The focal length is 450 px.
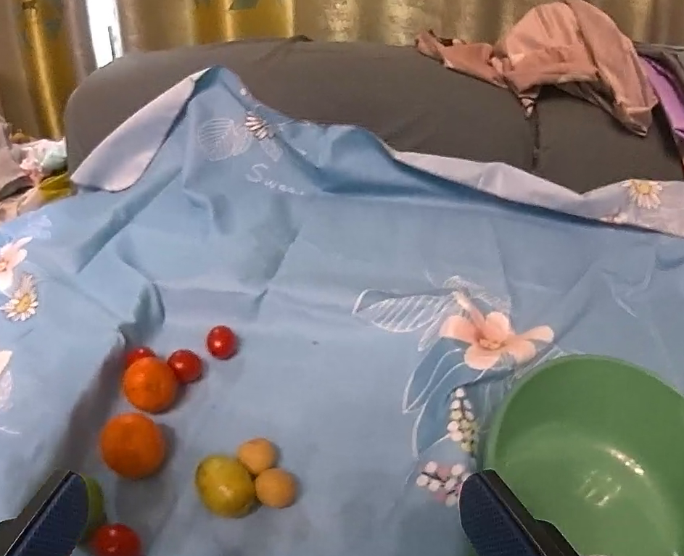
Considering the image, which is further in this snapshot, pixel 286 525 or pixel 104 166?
pixel 104 166

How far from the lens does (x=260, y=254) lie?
1.455ft

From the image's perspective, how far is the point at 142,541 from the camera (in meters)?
0.23

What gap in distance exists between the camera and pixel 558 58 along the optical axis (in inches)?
21.47

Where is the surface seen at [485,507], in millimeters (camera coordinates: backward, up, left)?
(-92, -52, -36)

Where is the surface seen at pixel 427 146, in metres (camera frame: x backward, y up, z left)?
(-0.615, 0.189, -0.125)

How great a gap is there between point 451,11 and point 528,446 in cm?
96.1

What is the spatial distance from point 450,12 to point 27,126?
1.20 meters

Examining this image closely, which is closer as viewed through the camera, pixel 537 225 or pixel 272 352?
pixel 272 352

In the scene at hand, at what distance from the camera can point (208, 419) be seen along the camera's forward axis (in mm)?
313

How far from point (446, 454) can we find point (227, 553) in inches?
5.96

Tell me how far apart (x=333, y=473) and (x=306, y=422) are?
4.9 centimetres

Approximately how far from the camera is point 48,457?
0.24 meters

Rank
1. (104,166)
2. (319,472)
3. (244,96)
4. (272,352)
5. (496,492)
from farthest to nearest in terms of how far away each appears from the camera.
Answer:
(104,166) > (244,96) > (272,352) > (319,472) > (496,492)

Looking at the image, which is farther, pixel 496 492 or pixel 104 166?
pixel 104 166

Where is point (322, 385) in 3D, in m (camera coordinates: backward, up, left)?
(-0.347, -0.085, 0.015)

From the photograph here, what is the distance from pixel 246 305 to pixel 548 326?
290 mm

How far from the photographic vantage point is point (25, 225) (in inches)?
20.96

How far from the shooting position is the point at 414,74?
616mm

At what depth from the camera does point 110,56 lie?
955mm

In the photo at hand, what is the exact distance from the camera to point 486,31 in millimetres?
913

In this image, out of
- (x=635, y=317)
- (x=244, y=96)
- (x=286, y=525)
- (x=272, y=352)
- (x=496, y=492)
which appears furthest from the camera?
(x=244, y=96)

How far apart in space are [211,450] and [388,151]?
45.6 cm
